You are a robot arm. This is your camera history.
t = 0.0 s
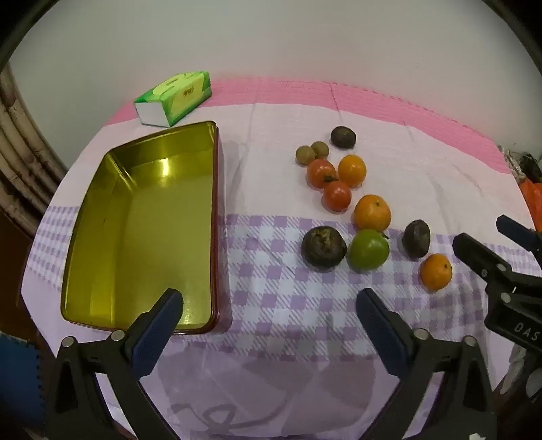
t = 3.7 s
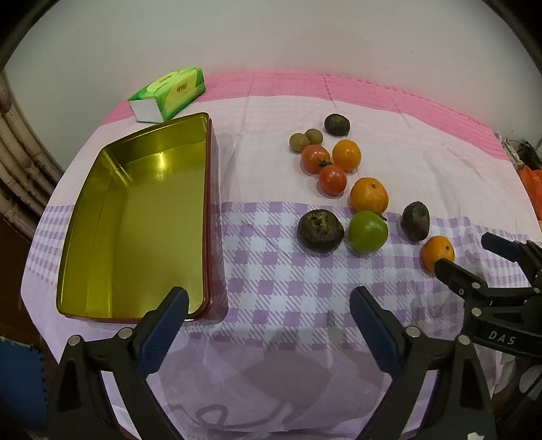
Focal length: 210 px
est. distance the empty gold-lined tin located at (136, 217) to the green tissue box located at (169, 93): 23.6 cm
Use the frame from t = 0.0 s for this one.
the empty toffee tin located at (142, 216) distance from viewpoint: 22.0 cm
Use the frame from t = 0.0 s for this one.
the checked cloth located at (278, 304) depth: 17.3 cm
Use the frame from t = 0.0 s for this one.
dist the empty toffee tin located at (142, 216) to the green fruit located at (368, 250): 24.9 cm
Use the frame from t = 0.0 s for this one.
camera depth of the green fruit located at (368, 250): 16.5 cm
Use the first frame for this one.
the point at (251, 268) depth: 19.1 cm
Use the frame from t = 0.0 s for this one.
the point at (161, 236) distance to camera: 20.7 cm
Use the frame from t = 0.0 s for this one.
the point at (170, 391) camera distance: 13.1 cm
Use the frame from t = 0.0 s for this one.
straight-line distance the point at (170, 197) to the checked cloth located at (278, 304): 17.4 cm
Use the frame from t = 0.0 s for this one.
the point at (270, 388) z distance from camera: 13.7 cm
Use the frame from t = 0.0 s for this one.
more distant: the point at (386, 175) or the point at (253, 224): the point at (386, 175)
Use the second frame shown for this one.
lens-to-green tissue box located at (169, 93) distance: 27.8 cm
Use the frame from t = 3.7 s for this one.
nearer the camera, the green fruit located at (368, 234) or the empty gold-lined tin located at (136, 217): the green fruit
